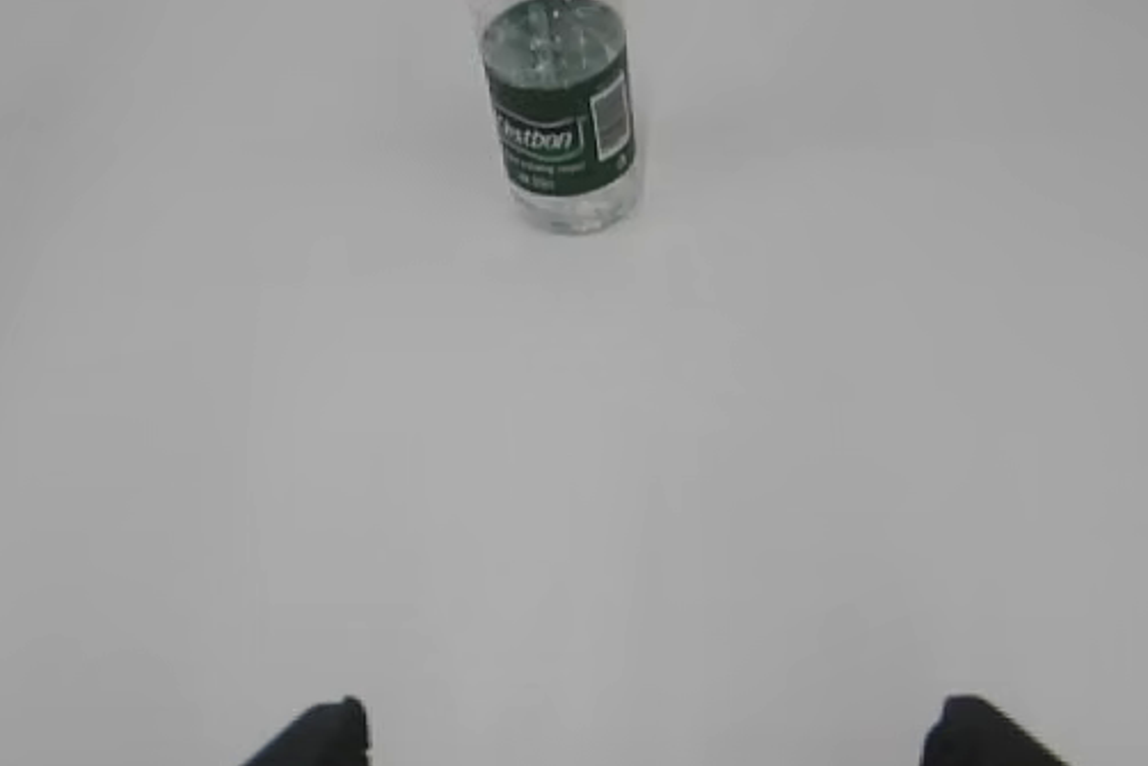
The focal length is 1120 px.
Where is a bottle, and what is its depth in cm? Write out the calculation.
Position in the image: (556, 67)
Opposite edges: (494, 117), (630, 102)
Apparent size = √((630 − 494)² + (117 − 102)²) = 137 px
Actual size ≈ 5.4 cm
Distance from the camera = focal length × actual size / apparent size = 1120 × 5.4 / 137 = 44.1 cm
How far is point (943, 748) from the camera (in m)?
0.109
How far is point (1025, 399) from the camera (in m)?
0.420
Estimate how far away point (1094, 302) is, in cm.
44.4
